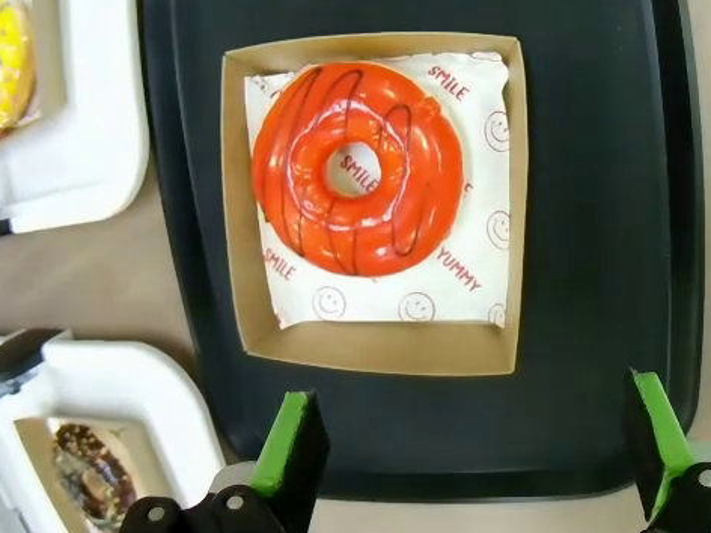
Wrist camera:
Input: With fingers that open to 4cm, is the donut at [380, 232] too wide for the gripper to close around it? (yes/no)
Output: Yes.
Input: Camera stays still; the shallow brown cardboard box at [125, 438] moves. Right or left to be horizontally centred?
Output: right
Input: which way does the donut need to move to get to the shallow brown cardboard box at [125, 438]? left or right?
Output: left
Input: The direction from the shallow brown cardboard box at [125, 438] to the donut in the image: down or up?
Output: up
